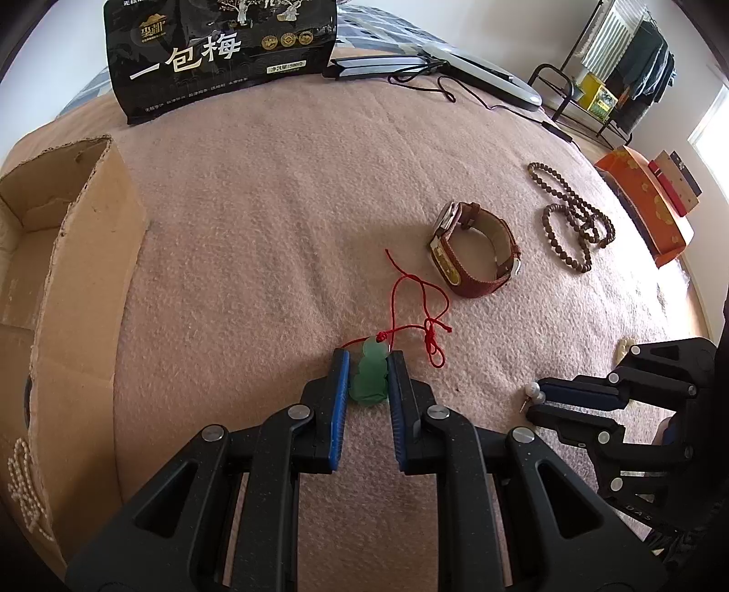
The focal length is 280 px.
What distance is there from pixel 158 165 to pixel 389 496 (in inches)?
9.62

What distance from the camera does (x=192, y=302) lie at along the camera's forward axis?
0.115 meters

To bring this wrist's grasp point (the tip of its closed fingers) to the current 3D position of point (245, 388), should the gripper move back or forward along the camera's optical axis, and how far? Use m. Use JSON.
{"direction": "back", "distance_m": 0.026}

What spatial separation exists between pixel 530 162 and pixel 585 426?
0.268 meters

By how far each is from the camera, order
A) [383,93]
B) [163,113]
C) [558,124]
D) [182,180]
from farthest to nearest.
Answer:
[558,124], [383,93], [163,113], [182,180]

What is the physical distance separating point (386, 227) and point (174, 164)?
0.513 ft

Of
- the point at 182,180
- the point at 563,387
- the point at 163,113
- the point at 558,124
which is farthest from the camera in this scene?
the point at 558,124

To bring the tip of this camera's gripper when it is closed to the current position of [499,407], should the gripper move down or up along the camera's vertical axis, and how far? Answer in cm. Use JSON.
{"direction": "down", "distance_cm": 2.6}

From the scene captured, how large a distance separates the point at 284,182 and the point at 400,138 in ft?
0.357

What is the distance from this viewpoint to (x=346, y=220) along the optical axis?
155mm

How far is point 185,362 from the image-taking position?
0.337 ft

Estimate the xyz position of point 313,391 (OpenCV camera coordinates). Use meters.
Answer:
(-0.018, 0.036, 0.091)

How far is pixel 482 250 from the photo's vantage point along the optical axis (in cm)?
16.8

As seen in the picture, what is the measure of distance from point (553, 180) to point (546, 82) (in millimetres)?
1759

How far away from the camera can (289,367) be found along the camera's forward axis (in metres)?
0.113

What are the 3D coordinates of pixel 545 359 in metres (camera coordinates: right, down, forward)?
(0.108, 0.044, 0.141)

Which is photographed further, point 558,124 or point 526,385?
point 558,124

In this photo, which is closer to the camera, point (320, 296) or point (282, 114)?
point (320, 296)

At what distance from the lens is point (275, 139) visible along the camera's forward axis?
0.178 meters

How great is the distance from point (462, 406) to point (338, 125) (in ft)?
0.702

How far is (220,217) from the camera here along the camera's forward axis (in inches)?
5.48

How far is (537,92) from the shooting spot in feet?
4.715

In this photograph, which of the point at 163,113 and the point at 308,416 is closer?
the point at 308,416

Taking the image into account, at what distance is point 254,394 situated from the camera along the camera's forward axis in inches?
4.11

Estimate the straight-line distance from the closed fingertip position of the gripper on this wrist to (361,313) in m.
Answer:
0.023

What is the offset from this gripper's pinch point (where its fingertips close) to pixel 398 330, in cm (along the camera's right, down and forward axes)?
(1.6, -1.5, 0.0)

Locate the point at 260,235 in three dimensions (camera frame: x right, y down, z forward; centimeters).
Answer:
(-5.5, -2.7, 13.9)
